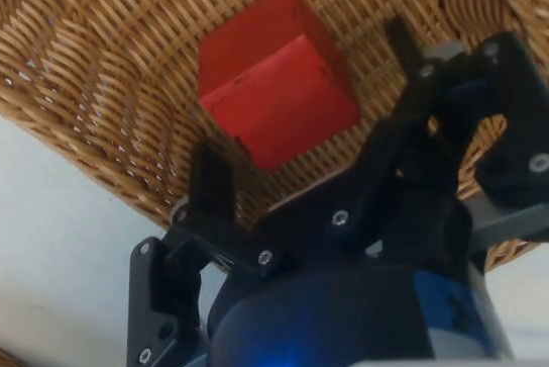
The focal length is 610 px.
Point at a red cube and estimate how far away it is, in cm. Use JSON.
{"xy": [276, 86], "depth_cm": 23.1}
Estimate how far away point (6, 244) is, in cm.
37.7
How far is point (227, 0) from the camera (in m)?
0.267
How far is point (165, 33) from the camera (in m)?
0.277
